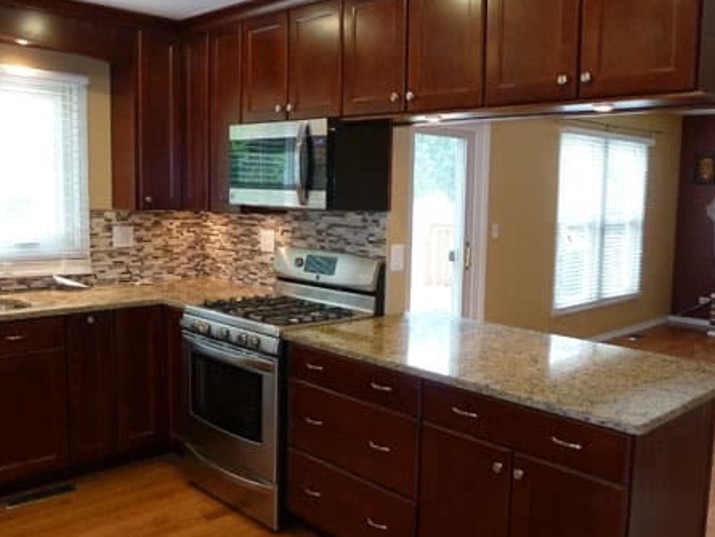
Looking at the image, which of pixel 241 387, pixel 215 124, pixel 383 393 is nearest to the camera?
pixel 383 393

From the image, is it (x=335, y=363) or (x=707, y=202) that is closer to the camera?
(x=335, y=363)

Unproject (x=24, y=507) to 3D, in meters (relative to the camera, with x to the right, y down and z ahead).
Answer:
(-1.49, 1.07, 3.28)

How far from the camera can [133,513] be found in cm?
323

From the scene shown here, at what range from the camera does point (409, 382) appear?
8.18 ft

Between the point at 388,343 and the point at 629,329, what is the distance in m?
5.37

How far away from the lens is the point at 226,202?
3863 mm

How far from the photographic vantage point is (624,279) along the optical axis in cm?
736

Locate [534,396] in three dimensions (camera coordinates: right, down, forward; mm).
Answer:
(511, 370, 2097)

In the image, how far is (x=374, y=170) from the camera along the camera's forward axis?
3.33m

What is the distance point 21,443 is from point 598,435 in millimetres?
2597

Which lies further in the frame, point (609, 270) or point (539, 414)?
point (609, 270)

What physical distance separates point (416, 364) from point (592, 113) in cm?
107

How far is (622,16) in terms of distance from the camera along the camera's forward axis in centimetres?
220

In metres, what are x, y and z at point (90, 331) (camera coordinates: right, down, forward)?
(-1.28, 0.30, 3.51)

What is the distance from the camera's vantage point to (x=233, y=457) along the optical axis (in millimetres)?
3240

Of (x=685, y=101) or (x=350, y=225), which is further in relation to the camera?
(x=350, y=225)

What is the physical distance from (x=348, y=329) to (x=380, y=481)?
676 mm

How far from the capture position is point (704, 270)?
26.1 feet

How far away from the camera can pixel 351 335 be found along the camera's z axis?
2.93 metres

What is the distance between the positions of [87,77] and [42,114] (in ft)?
1.03

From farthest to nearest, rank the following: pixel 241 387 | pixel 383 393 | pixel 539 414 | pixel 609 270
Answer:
pixel 609 270
pixel 241 387
pixel 383 393
pixel 539 414

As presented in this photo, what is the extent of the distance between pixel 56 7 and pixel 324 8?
4.41 feet
